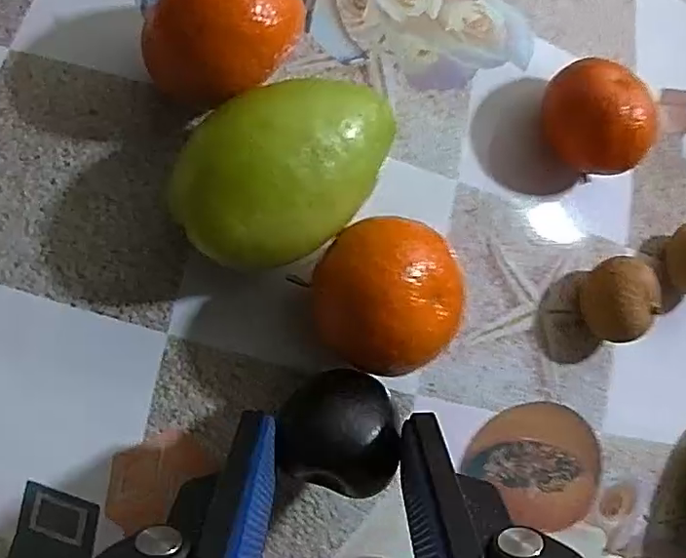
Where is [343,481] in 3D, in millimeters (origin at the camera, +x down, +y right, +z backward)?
(44, 0, -126)

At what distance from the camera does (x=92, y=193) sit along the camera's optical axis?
14.0 centimetres

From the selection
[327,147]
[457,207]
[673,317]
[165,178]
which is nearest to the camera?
[327,147]

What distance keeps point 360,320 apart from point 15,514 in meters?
0.098

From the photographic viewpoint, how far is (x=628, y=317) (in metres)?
0.157

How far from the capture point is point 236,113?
0.120 metres

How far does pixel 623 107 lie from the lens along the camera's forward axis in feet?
0.502

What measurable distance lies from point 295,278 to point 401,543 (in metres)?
0.077

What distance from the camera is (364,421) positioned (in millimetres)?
125

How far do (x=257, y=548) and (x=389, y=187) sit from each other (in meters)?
0.103

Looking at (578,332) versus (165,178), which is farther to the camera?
(578,332)

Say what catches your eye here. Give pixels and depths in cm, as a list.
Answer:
- big green mango (280,184): 11.9 cm
- dark plum (338,430): 12.3 cm
- orange (387,294): 12.5 cm

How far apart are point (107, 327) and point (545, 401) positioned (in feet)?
0.406

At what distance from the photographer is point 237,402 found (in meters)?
0.144

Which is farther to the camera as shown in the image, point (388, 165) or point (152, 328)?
point (388, 165)

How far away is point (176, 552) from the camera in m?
0.078

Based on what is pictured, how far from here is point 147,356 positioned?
13.9 centimetres

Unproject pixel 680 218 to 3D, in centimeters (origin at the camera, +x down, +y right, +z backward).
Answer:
(-2.2, 12.4, -19.4)
